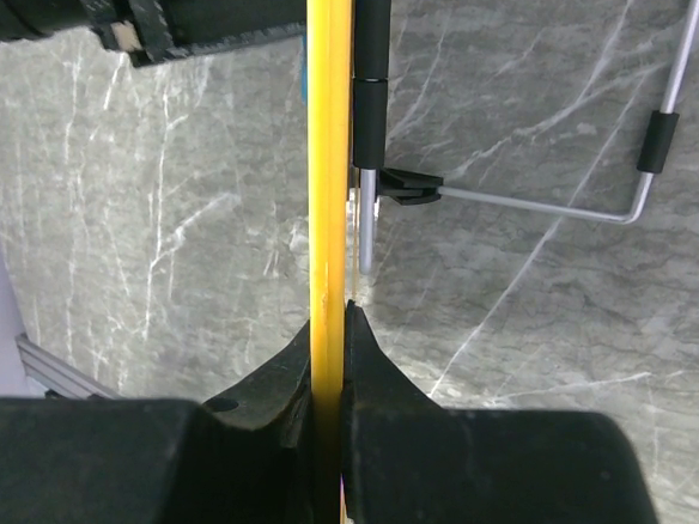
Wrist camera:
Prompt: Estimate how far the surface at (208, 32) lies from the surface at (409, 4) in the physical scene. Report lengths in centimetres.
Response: 11.5 centimetres.

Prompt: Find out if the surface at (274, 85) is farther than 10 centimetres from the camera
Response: Yes.

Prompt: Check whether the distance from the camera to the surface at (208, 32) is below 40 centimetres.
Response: Yes.

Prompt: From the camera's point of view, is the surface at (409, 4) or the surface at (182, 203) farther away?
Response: The surface at (182, 203).

